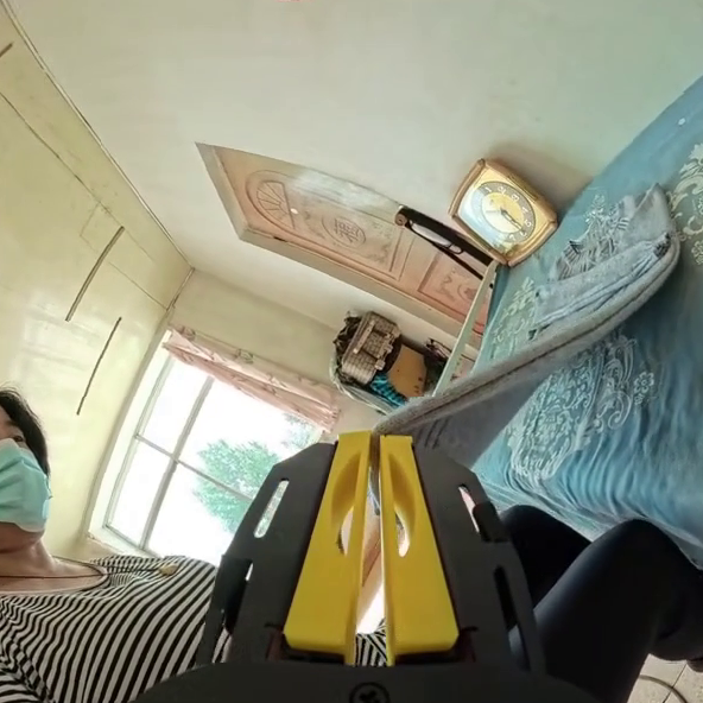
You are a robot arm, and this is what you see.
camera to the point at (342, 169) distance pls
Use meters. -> 1.488
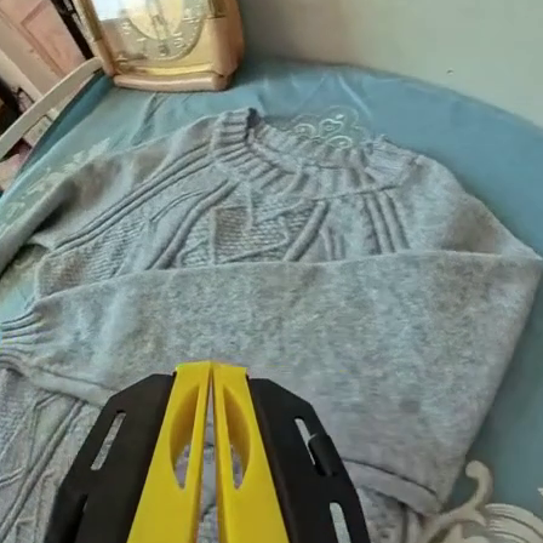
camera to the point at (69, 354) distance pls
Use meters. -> 0.283
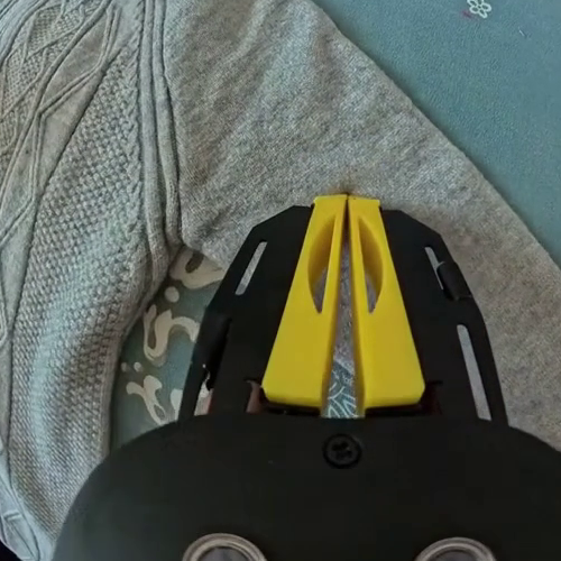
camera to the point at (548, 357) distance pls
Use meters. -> 0.162
